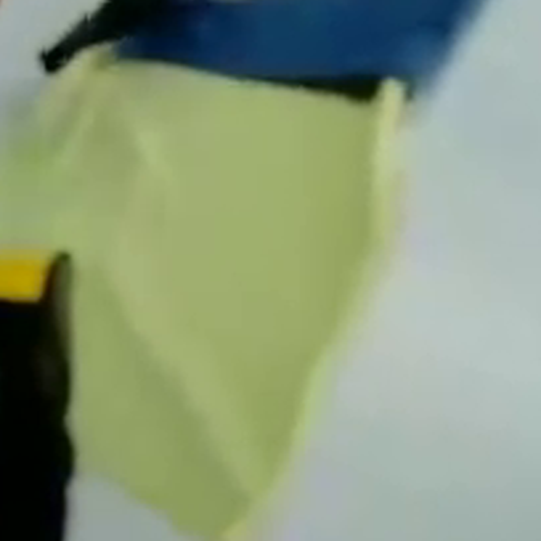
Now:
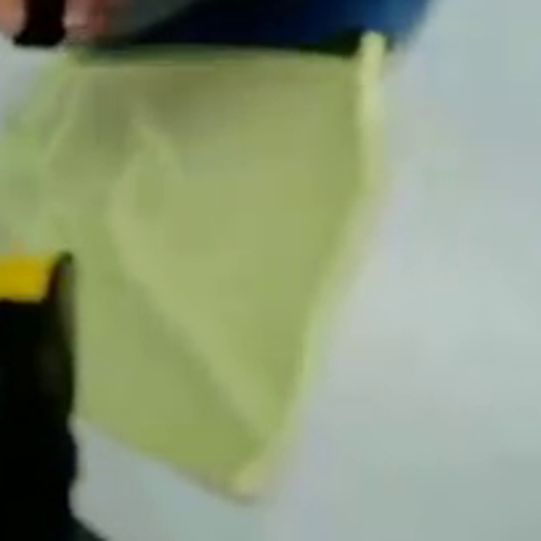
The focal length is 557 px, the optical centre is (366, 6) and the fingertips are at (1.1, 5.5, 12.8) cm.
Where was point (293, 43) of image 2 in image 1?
[310, 78]
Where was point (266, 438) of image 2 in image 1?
[257, 494]
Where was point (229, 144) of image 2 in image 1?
[237, 178]
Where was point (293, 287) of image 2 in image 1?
[295, 340]
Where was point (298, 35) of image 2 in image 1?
[316, 69]
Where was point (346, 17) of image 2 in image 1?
[366, 55]
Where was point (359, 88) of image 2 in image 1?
[375, 133]
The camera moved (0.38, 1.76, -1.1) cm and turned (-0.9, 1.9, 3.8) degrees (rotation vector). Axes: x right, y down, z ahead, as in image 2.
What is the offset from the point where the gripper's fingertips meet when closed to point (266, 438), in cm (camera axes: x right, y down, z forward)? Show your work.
In image 1: (257, 494)
Lens distortion: too large to triangulate
Depth ≈ 15.0 cm
Right of the camera ≈ -3.5 cm
Down from the camera ≈ 15.2 cm
Offset = (right, down, depth) − fingertips = (-3.5, 15.2, 15.0) − (1.1, 5.5, 12.8) = (-4.6, 9.7, 2.2) cm
Would closing now pinch that exact spot? no
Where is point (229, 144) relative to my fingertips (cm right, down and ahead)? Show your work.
In image 1: (237, 178)
Lens distortion: too large to triangulate
Depth ≈ 29.6 cm
Right of the camera ≈ -7.6 cm
Down from the camera ≈ 7.7 cm
Offset = (right, down, depth) − fingertips = (-7.6, 7.7, 29.6) − (1.1, 5.5, 12.8) = (-8.7, 2.2, 16.8) cm
Would closing now pinch that exact spot? no
